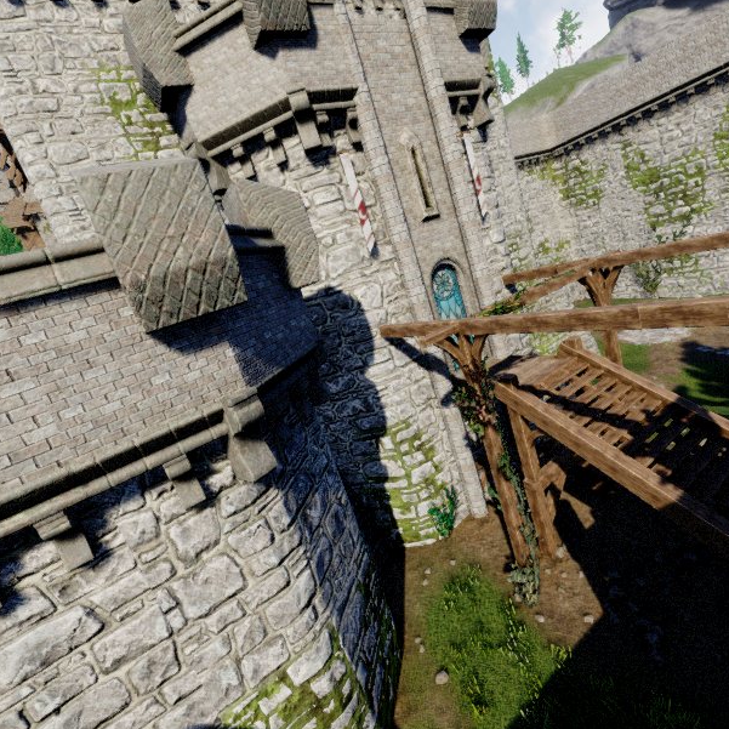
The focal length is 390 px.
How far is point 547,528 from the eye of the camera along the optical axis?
11269 millimetres

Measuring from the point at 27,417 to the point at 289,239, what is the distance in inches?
203

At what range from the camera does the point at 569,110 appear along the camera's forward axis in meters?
30.2

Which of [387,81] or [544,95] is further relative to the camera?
[544,95]

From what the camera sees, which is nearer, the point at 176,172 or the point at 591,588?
the point at 176,172

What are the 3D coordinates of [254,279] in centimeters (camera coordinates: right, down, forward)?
(-194, -149, 679)

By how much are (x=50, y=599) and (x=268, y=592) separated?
3.01 meters

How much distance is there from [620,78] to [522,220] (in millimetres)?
17176

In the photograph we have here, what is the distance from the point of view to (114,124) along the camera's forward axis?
449 inches

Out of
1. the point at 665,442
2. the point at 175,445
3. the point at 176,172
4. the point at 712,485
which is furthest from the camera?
the point at 665,442

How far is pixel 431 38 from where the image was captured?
1192 cm

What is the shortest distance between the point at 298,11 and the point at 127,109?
5.88 m

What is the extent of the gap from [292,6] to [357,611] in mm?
14249

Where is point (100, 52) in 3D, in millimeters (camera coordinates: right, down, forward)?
(-7611, -8970, 11155)

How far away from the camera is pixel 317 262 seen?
26.7ft

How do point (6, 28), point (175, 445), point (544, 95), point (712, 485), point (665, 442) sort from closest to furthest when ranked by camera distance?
point (175, 445)
point (712, 485)
point (665, 442)
point (6, 28)
point (544, 95)

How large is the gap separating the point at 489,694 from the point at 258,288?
10080 mm

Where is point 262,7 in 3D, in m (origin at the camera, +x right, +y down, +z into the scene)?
(-2.41, -8.41, 9.13)

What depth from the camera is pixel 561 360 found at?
11.9m

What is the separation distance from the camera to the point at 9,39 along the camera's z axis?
10.2 metres

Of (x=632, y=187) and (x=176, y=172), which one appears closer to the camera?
(x=176, y=172)

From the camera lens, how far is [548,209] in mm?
33488

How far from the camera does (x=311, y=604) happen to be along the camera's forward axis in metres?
7.09
